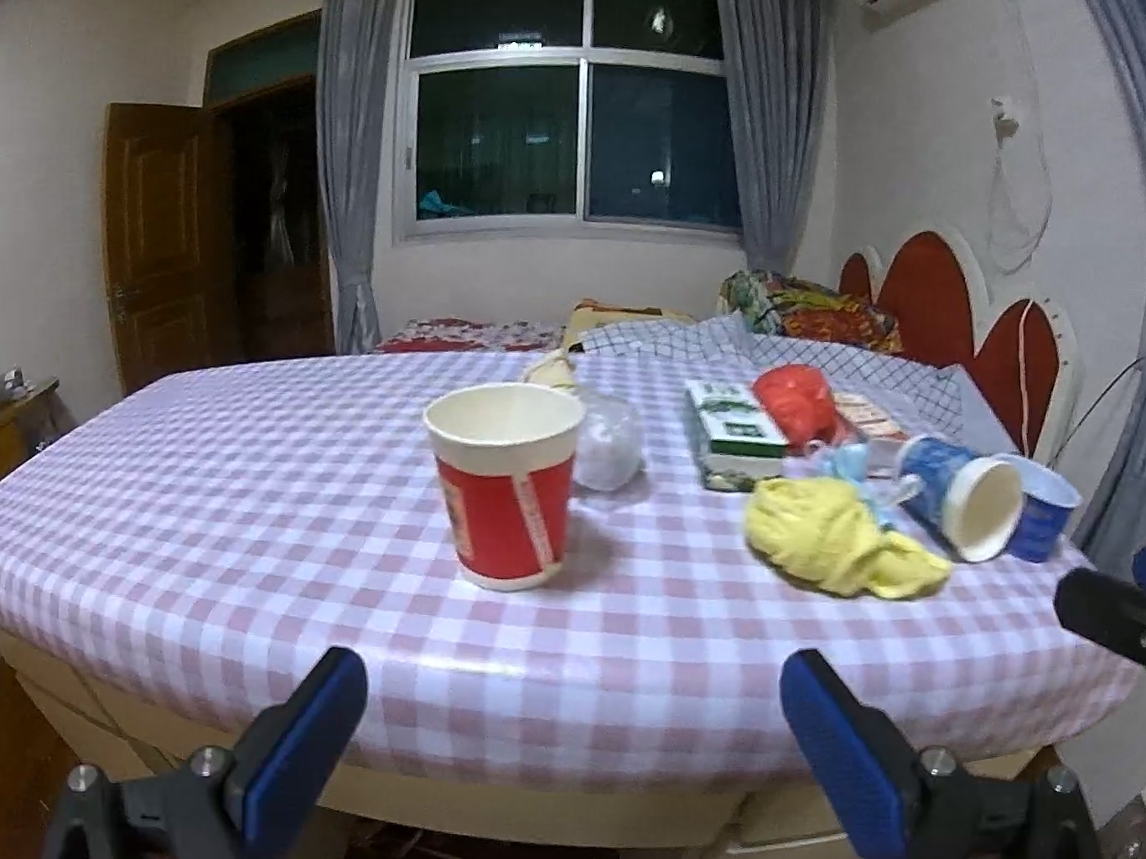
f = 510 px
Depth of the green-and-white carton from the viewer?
Roughly 30 cm from the viewpoint.

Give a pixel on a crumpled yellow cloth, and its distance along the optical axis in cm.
column 835, row 537, 22 cm

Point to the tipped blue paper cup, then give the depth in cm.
column 961, row 495, 23 cm

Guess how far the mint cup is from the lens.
The camera can't see the mint cup from here.

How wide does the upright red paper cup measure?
Somewhere near 6 cm.

